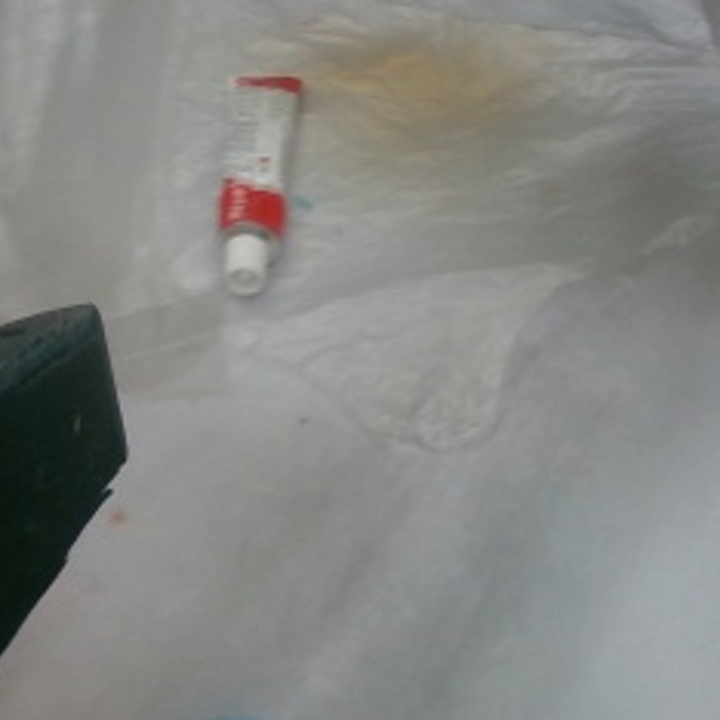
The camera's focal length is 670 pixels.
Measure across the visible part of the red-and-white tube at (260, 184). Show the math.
Physical size ≈ 2.2 cm
Edges: (225, 181), (283, 187)
Size in pixels = √((283 - 225)² + (187 - 181)²) = 58 px
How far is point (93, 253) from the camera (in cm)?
24.3
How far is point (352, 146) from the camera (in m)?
0.286
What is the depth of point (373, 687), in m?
0.171
